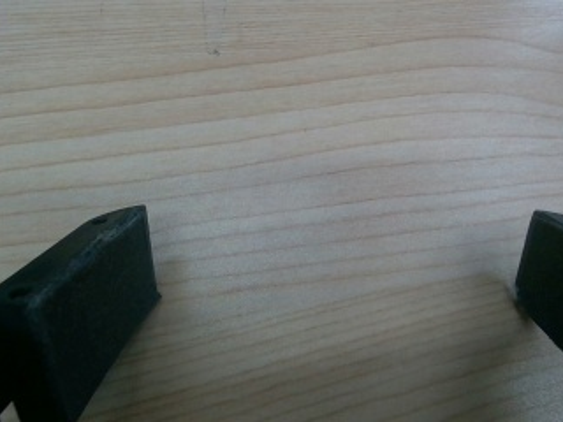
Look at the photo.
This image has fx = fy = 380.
In this photo, of the spot at (220, 199) and the spot at (398, 62), the one closer to the camera is the spot at (220, 199).
The distance between the lens and the spot at (192, 173) is 11.4 centimetres.
The segment joining the spot at (220, 199) and the spot at (398, 62) has a length of 7.8 centimetres.
The range from the camera to the spot at (345, 143) is 11.7 centimetres.
Of the spot at (321, 99) and the spot at (248, 338), the one in front from the camera's view is the spot at (248, 338).
The spot at (217, 280) is at a depth of 10.1 centimetres.
The 3D distance between the spot at (345, 143) and the spot at (248, 338) comes to 6.3 centimetres.
